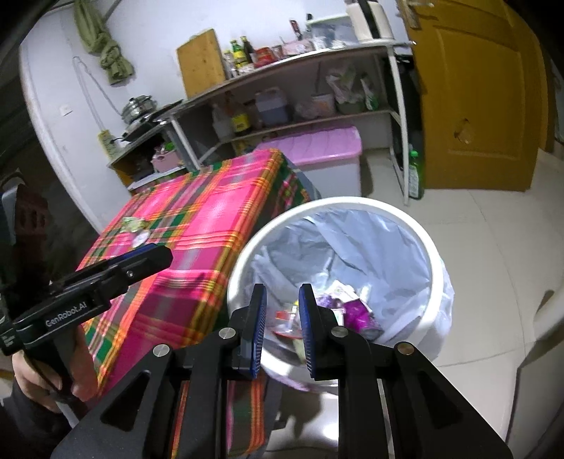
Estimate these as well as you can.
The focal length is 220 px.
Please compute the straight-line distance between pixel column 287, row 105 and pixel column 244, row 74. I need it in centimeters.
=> About 41 cm, straight-line.
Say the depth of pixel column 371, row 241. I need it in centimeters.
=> It's 30 cm away.
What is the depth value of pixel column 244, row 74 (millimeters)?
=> Maybe 648 mm.
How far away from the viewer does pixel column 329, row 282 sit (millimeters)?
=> The depth is 384 mm.
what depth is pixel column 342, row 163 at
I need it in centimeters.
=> Roughly 79 cm from the viewpoint.
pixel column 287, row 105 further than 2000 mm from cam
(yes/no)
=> no
